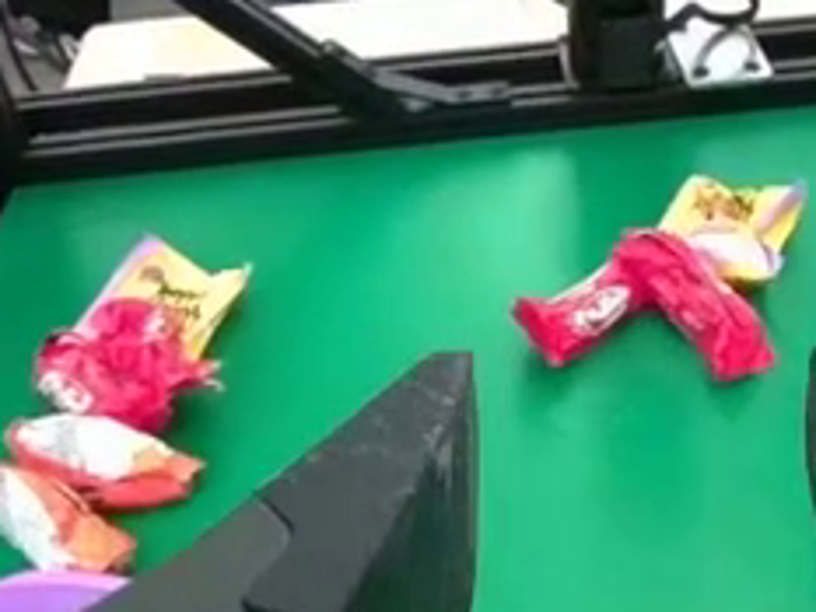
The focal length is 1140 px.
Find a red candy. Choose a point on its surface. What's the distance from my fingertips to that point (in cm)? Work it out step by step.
Where the fingertips would meet: pixel (635, 413), depth ≈ 10.9 cm
Red candy: pixel (113, 368), depth ≈ 48.9 cm
Forward = object depth − fingertip depth = 48.9 − 10.9 = 38.0 cm
Right of the fingertips ≈ -18.8 cm
Down from the fingertips ≈ 4.6 cm
Distance = √(forward² + right² + down²) = √(38.0² + (-18.8)² + 4.6²) = 42.6 cm
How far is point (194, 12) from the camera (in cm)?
59.8
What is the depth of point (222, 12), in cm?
59.9
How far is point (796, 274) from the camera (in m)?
0.547
